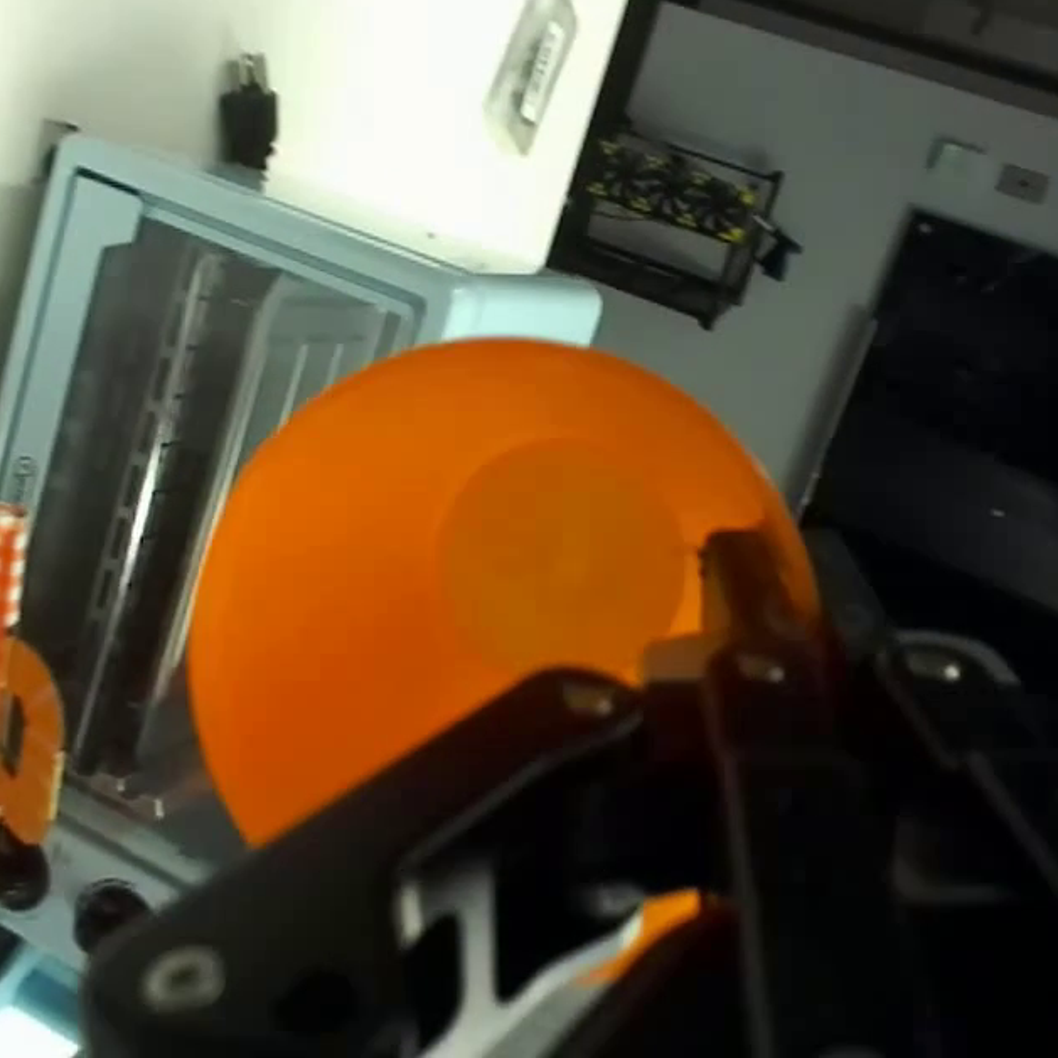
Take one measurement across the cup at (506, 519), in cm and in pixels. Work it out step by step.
True span ≈ 8.1 cm
Edges: (189, 658), (722, 426)
Apparent span = sqrt((722 - 189)^2 + (658 - 426)^2) = 581 px
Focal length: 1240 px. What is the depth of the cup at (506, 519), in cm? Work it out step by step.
Distance from the camera = focal length * true span / apparent span = 1240 * 8.1 / 581 = 17.3 cm
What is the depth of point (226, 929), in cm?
9.1
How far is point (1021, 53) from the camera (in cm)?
392.4
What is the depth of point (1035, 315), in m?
3.675
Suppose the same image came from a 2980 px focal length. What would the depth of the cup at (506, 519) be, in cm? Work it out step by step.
Distance from the camera = focal length * true span / apparent span = 2980 * 8.1 / 581 = 41.5 cm
